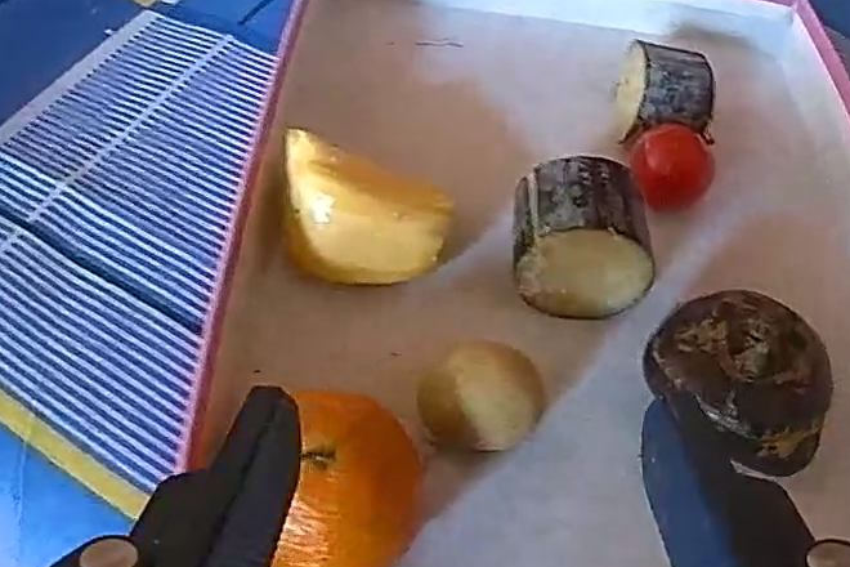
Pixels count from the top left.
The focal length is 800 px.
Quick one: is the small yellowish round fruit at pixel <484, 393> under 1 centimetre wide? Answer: Nope.
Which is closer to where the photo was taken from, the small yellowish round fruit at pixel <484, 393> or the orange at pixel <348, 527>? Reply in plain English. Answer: For the small yellowish round fruit at pixel <484, 393> versus the orange at pixel <348, 527>, closer to the camera is the orange.
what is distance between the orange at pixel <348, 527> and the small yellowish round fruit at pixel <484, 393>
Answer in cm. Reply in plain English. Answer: The estimated distance from the small yellowish round fruit at pixel <484, 393> to the orange at pixel <348, 527> is 4.5 centimetres.
